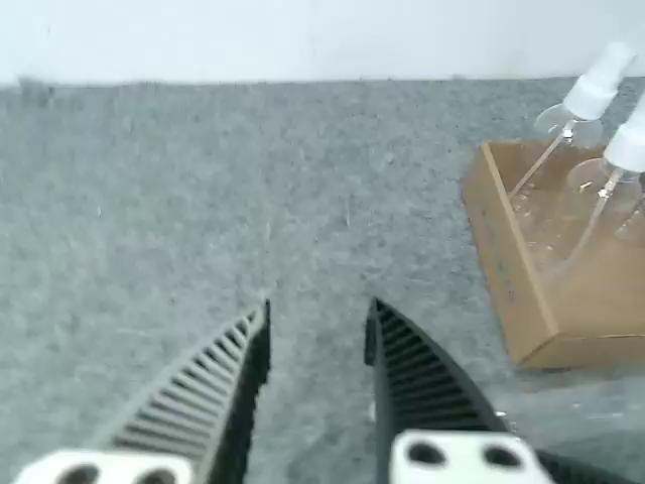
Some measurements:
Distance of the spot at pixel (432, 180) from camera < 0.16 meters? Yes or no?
no
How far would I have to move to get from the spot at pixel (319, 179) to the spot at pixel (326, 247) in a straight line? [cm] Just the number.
5.5
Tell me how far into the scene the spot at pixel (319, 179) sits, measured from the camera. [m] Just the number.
0.318
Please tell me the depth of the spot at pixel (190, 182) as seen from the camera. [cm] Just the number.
31.2
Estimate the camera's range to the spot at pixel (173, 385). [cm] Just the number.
9.4
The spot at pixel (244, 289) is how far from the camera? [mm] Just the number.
272
